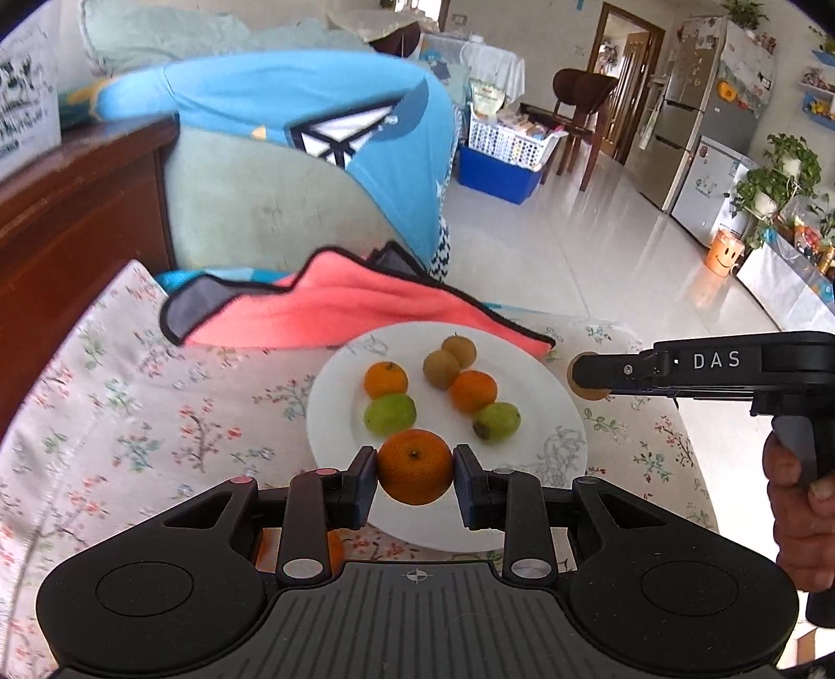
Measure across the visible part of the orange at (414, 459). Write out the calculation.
Real size ≈ 2.9 cm
Opposite edges: (414, 429), (414, 505)
Apparent size = 505 - 429 = 76 px
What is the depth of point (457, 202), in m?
1.538
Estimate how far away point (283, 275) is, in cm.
41.0
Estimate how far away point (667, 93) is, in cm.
217.3
